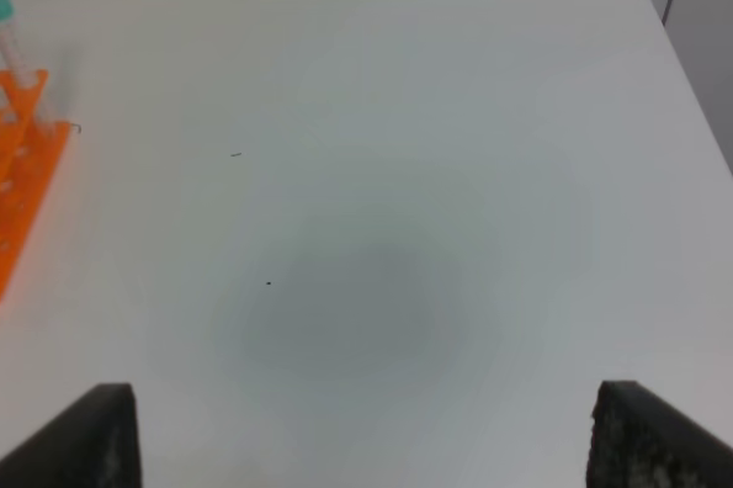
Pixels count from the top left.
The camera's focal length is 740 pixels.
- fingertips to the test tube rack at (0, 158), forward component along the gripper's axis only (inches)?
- Approx. 14.6 inches.
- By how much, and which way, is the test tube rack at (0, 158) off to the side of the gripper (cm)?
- Approximately 22.0 centimeters to the left.
